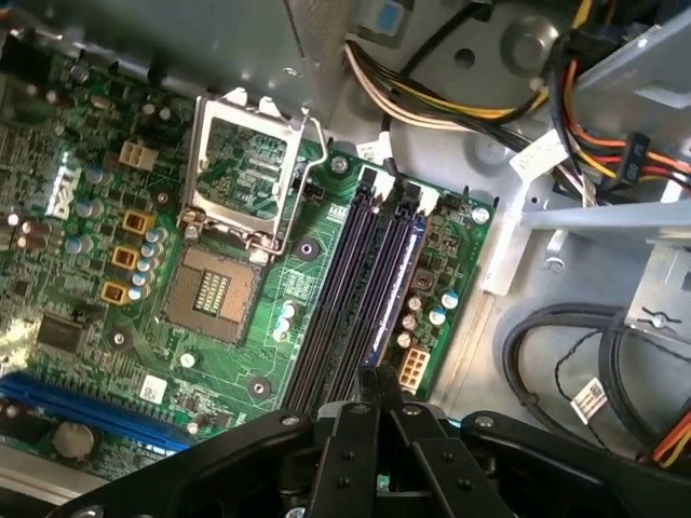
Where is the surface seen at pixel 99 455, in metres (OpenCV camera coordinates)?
(-0.130, 0.101, 0.222)

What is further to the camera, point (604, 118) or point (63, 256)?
point (63, 256)

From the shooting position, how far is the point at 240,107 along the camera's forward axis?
0.180m

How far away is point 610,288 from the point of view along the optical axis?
0.724 ft

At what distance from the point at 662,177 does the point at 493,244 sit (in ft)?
0.252

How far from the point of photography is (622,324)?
0.556ft

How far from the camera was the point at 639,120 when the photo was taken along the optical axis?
0.169 meters

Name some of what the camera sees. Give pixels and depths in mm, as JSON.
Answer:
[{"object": "ram", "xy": [398, 283], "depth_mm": 198}, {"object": "CPU socket", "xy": [211, 292], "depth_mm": 212}]

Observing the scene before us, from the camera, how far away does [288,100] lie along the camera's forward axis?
0.172 m

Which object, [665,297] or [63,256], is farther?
[63,256]

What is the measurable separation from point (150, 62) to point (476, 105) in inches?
6.23

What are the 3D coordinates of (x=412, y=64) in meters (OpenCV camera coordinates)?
(0.032, -0.097, 0.207)

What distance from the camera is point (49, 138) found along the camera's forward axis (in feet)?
0.679

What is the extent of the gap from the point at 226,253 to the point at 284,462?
128mm

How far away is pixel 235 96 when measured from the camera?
0.582 feet

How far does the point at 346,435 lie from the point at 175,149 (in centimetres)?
16.5

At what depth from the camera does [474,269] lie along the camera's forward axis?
213 millimetres

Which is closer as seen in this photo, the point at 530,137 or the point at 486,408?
the point at 530,137
